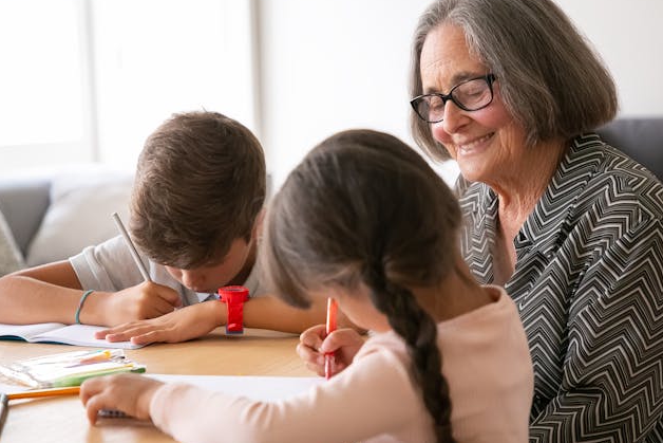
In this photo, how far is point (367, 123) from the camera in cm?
581

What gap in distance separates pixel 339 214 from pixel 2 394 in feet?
1.61

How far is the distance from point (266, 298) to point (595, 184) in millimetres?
546

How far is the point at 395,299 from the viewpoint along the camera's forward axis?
1.03m

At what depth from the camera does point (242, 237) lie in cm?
168

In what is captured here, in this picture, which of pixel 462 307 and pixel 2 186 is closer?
pixel 462 307

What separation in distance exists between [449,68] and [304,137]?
4.30 metres

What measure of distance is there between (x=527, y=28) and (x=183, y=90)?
433cm

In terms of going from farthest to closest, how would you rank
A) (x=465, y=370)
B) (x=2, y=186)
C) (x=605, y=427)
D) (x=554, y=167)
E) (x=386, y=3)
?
(x=386, y=3), (x=2, y=186), (x=554, y=167), (x=605, y=427), (x=465, y=370)

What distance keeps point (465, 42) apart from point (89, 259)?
0.78 m

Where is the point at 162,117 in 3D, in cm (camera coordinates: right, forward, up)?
(-92, 573, 56)

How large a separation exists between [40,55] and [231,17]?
1.17 metres

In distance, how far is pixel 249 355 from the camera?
4.89ft

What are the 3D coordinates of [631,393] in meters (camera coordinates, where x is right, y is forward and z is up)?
(0.41, 1.44, -0.24)

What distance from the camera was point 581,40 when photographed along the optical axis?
5.54 feet

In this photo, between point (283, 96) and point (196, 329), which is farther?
point (283, 96)

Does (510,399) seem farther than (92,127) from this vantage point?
No

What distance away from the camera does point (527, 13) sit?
5.44ft

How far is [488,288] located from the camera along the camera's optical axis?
3.93 ft

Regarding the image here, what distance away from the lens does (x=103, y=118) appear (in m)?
5.75

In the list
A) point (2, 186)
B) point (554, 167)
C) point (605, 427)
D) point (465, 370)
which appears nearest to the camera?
point (465, 370)

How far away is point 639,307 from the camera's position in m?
1.46

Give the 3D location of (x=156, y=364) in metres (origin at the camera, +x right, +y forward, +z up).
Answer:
(-0.24, 1.44, -0.20)
